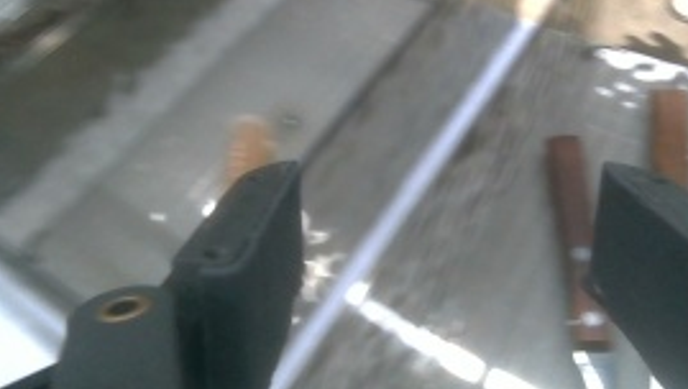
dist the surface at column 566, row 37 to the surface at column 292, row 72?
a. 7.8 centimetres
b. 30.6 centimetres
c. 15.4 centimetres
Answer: c.
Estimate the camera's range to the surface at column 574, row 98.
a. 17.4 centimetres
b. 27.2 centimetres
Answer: b.
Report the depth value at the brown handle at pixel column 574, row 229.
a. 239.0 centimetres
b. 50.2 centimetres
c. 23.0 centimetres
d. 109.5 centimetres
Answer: c.
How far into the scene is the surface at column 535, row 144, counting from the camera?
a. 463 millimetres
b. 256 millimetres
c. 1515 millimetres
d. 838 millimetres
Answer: b.
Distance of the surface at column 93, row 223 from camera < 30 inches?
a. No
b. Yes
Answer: b.
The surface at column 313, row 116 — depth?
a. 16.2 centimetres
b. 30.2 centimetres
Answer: b.
